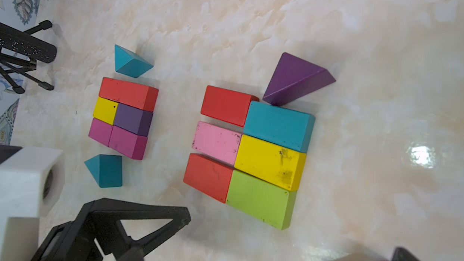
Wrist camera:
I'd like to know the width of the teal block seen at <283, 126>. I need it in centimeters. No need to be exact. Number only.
3
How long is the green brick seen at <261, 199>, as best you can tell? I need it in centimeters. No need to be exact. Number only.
6
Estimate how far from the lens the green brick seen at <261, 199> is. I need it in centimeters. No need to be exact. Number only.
21
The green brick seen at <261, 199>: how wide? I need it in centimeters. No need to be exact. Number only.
3
